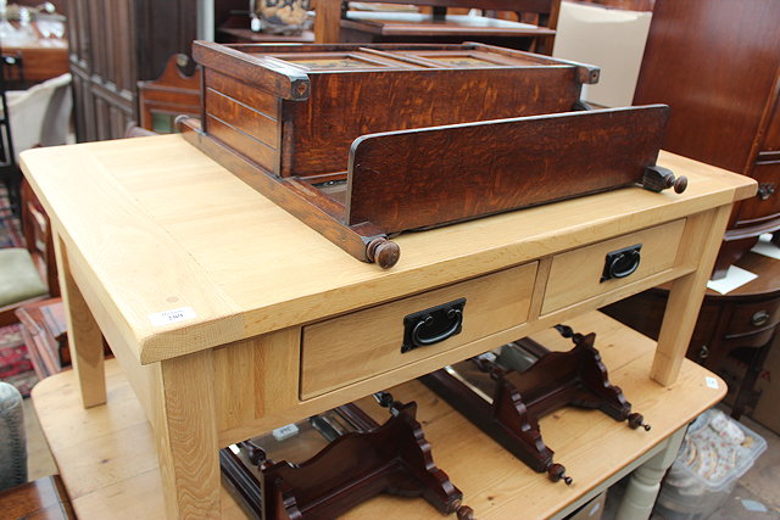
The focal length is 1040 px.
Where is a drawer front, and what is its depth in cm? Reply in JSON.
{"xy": [386, 330], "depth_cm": 162.3}
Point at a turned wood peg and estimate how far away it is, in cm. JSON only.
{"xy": [663, 179], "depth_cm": 193.9}
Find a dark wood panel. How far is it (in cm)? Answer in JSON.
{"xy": [497, 165], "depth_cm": 171.0}
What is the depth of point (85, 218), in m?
1.603
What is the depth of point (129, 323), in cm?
135.3
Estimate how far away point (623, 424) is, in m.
2.213
